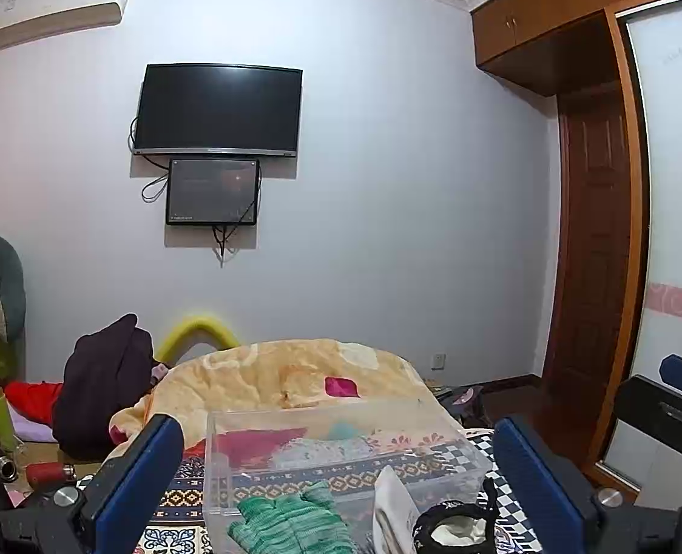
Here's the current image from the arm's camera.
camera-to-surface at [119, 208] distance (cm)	143
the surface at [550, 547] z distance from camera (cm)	6
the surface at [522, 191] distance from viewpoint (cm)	212
